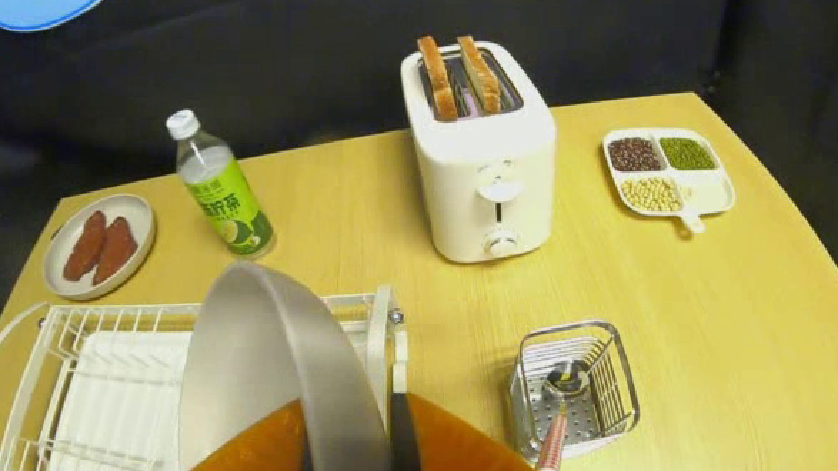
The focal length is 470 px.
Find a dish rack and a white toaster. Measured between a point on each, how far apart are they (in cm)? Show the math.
Dish rack: pixel (84, 446), depth ≈ 35.8 cm
White toaster: pixel (484, 150), depth ≈ 35.8 cm
Gap across the image ≈ 50.2 cm
Depth gap = 35.8 - 35.8 = 0.0 cm
Straight-line distance = √(gap across the image² + depth gap²) = √(50.2² + 0.0²) = 50.2 cm
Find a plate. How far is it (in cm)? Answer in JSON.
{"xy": [122, 203], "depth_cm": 62.6}
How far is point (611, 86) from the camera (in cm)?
72.9
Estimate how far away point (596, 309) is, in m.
0.40
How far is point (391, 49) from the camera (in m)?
0.63
